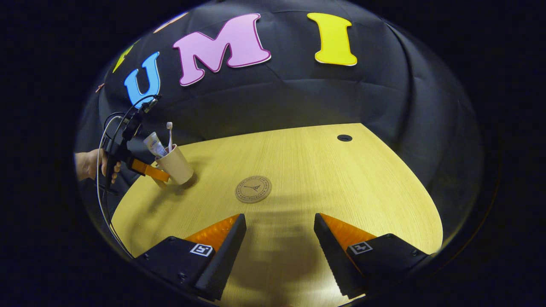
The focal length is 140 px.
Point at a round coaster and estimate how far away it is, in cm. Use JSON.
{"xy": [253, 190], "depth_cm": 31.5}
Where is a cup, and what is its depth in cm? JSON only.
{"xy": [173, 164], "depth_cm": 28.3}
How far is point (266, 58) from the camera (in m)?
0.337
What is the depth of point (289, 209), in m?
0.253
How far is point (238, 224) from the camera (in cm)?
12.3
